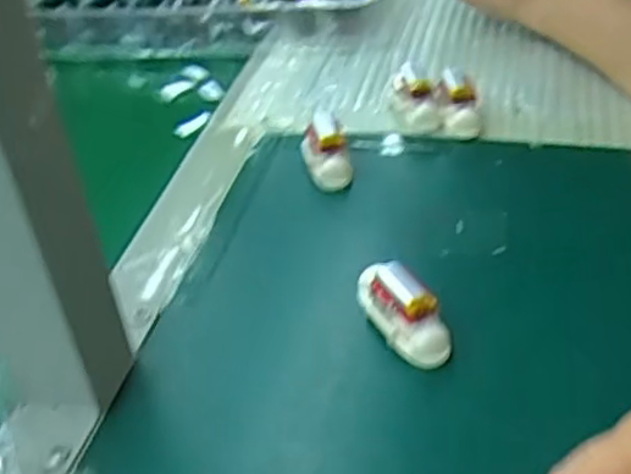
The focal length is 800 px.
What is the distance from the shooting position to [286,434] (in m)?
0.333

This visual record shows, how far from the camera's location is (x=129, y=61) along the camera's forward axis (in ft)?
2.099

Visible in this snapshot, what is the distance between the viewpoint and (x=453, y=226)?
43.2 cm

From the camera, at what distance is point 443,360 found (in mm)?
353

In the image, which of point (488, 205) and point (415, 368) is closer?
point (415, 368)

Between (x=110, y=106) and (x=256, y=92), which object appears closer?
(x=256, y=92)

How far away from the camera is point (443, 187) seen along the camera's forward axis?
465 mm

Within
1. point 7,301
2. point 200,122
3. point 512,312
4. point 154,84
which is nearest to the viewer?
point 7,301

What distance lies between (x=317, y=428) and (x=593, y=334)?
144mm

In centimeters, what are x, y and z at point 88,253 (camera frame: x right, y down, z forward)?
(-9.4, 0.7, 33.6)

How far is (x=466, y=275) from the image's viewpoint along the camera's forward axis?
40.4 centimetres

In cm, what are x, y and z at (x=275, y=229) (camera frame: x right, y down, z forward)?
(-2.2, -0.4, 44.6)

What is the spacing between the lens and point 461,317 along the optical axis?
0.381 metres

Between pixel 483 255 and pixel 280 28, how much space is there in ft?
0.938

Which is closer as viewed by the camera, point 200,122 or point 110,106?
point 200,122

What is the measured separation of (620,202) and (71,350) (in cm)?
30.0

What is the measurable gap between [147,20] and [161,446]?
405mm

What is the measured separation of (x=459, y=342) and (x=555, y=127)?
0.196 metres

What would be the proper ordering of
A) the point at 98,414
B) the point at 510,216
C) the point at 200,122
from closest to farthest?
the point at 98,414 → the point at 510,216 → the point at 200,122

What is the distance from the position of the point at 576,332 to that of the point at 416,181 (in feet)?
0.459

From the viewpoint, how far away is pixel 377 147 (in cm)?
50.6

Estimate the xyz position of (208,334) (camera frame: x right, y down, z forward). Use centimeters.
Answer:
(-5.1, 4.7, 38.5)

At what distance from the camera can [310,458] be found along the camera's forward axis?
321 mm
